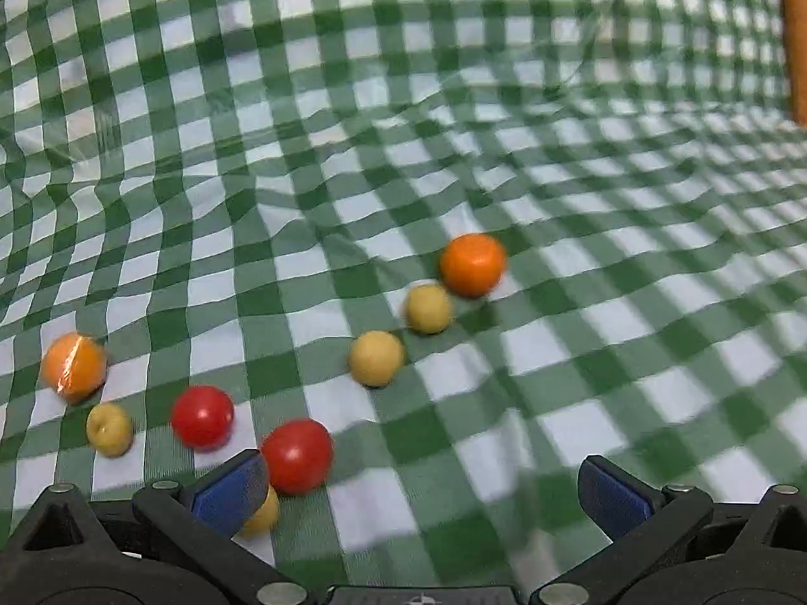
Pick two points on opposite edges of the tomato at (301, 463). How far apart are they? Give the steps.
Physical span ≈ 3.0 cm
Endpoints: (289, 421), (310, 490)
Span in the image = √((310 − 289)² + (490 − 421)²) = 72 px
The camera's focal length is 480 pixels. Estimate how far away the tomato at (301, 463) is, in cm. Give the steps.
Distance from the camera = focal length × physical span ÷ span in the image = 480 × 3.0 ÷ 72 = 20.0 cm
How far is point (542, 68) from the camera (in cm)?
46.6
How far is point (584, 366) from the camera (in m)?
0.237
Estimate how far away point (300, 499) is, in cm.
19.0
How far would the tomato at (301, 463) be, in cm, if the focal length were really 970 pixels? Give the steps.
Distance from the camera = focal length × physical span ÷ span in the image = 970 × 3.0 ÷ 72 = 40.4 cm
